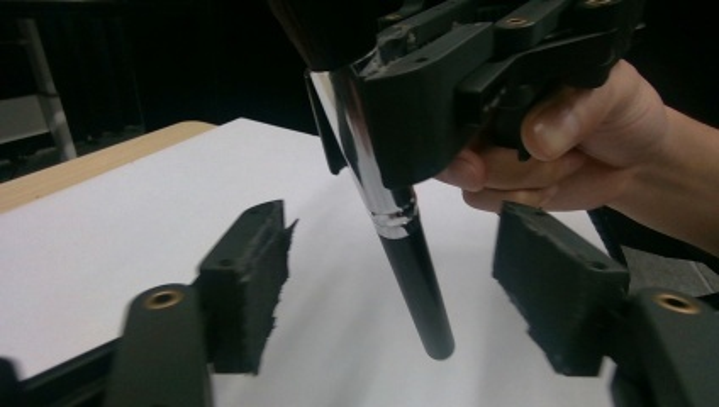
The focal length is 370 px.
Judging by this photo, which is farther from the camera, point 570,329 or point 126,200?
point 126,200

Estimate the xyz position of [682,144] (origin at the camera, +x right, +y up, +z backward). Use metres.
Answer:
(0.152, 0.028, -0.172)

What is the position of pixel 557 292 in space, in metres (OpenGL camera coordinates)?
(0.042, -0.019, -0.078)

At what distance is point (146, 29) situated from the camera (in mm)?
1238

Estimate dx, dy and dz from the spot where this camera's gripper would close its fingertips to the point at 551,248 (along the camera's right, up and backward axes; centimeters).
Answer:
(3.2, -0.2, 3.5)

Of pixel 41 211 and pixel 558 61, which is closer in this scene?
pixel 558 61

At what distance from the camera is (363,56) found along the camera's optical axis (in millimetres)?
73

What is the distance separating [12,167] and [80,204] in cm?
178.4

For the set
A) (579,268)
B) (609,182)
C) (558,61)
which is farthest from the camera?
(609,182)

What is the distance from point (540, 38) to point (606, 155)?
0.320 feet

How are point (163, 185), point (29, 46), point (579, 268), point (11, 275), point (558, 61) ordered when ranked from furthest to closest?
point (29, 46) → point (163, 185) → point (11, 275) → point (558, 61) → point (579, 268)

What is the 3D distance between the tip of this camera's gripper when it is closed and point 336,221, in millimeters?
238

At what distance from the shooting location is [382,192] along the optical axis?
0.277 ft

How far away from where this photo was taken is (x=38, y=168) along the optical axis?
62.01 inches

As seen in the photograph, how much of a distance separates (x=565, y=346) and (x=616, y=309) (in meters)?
0.012

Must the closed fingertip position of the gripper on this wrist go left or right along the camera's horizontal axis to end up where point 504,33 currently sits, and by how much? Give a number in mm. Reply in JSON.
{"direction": "right", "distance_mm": 26}

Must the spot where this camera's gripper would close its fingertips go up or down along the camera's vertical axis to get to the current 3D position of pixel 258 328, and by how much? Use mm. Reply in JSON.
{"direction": "down", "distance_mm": 20}

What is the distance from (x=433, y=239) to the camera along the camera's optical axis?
1.098 feet

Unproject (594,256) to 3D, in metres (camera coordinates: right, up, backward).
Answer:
(0.047, -0.011, -0.073)

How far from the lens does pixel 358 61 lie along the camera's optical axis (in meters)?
0.073

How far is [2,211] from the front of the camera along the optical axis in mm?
343

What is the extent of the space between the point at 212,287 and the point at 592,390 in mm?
243

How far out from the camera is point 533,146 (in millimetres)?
115

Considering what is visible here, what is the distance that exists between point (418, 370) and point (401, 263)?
0.146m

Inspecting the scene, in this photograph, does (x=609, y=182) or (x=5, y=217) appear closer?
(x=609, y=182)

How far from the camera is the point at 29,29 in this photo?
126.5 centimetres

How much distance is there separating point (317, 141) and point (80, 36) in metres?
1.875
